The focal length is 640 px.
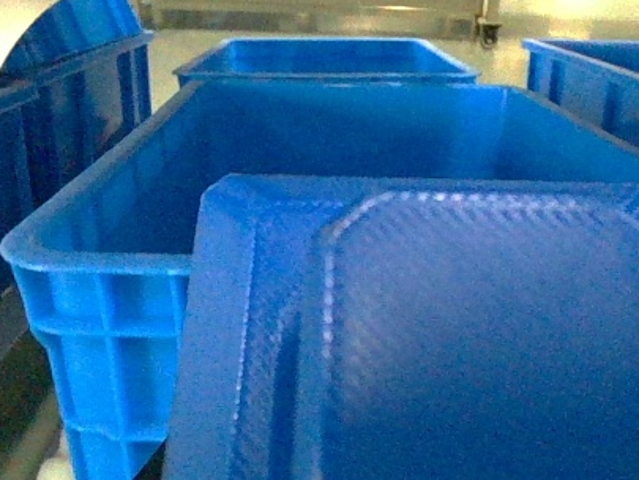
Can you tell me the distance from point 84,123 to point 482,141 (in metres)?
0.453

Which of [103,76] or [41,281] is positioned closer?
[41,281]

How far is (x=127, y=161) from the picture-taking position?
0.354 metres

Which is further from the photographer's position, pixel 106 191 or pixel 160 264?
pixel 106 191

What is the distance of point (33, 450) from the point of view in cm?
39.3

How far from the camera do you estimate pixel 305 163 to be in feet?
2.102

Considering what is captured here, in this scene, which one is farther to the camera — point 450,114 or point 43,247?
point 450,114

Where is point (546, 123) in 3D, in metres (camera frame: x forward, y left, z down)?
(0.519, -0.188, -0.097)

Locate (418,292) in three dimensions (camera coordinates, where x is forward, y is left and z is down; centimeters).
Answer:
(7.3, -1.1, 0.6)

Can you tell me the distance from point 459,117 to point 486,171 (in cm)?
6.3

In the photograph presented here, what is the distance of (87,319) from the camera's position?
23.6 cm

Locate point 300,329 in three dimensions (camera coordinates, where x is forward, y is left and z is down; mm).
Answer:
(72, 2, 10)

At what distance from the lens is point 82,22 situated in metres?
0.762

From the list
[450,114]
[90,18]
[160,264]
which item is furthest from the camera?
[90,18]

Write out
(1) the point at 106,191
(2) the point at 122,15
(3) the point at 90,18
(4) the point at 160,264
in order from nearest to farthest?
(4) the point at 160,264
(1) the point at 106,191
(3) the point at 90,18
(2) the point at 122,15

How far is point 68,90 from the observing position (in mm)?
703

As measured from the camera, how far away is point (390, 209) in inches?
3.00

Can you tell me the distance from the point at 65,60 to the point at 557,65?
65.3cm

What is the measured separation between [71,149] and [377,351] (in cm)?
72.1

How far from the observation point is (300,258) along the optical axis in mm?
79

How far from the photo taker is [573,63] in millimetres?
834

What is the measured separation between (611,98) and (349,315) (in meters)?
0.765

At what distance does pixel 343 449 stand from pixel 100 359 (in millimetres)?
201
